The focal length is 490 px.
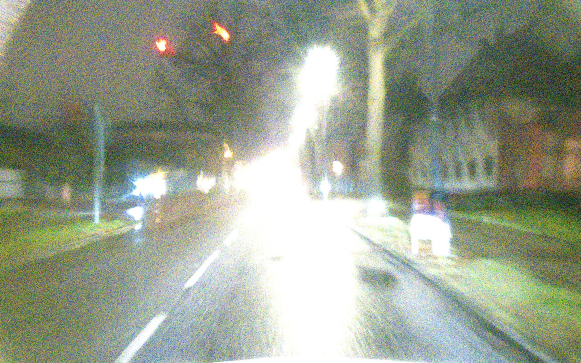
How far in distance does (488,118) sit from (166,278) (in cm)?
3457

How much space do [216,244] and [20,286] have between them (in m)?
4.55

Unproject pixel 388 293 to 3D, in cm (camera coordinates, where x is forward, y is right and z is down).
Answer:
(658, 126, 148)

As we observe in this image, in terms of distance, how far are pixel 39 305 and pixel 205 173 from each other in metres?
50.5

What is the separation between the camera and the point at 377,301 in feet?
20.5

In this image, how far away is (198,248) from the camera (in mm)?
10462

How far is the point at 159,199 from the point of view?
3511 centimetres

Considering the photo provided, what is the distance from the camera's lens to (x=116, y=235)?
1368 centimetres

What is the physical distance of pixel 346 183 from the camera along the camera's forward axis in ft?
170

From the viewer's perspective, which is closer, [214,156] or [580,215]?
[580,215]

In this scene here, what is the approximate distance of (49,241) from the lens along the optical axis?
1073 centimetres

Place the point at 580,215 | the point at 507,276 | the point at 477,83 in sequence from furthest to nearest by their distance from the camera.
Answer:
the point at 477,83, the point at 580,215, the point at 507,276

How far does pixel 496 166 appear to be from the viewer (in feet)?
116

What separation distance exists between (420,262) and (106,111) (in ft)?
34.8

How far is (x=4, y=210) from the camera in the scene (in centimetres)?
1721

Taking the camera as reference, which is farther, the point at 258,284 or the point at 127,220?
the point at 127,220

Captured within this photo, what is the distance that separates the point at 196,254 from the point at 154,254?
819mm

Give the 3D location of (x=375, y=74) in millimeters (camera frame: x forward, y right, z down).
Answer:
(14959, 2472, -3044)

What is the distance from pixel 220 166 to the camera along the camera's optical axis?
4435cm

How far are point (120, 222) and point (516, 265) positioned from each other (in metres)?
12.3

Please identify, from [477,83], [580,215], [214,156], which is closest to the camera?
[580,215]

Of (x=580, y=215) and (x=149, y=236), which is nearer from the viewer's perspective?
(x=149, y=236)

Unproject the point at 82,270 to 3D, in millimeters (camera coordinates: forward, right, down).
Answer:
(8139, -3549, 1467)
